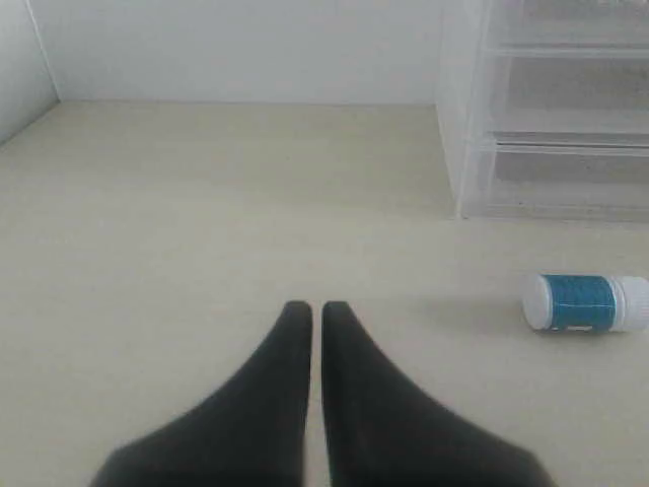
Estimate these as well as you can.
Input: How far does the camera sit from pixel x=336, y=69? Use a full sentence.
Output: From where the picture was taken, pixel x=336, y=69 is about 65.4 cm away.
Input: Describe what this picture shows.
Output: A dark two-fingered gripper points over a pale surface, with a white and blue bottle lying on its side at the right and clear plastic shelves or drawers behind it.
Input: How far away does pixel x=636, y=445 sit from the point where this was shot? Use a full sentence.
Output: Measured from the camera, pixel x=636, y=445 is 27.9 cm away.
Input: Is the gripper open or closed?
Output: The gripper is closed, or very nearly so.
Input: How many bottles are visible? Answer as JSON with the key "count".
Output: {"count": 1}
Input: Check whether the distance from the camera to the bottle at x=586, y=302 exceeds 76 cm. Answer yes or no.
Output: no
